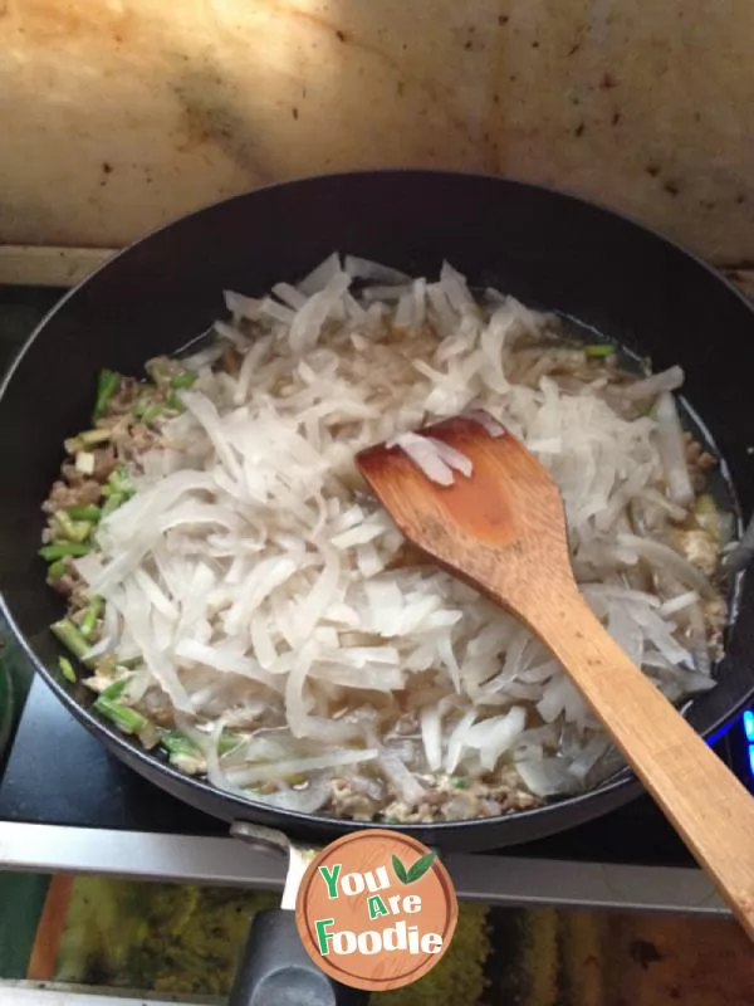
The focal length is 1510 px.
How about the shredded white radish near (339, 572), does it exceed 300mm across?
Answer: no
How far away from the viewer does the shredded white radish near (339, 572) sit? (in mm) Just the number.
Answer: 532
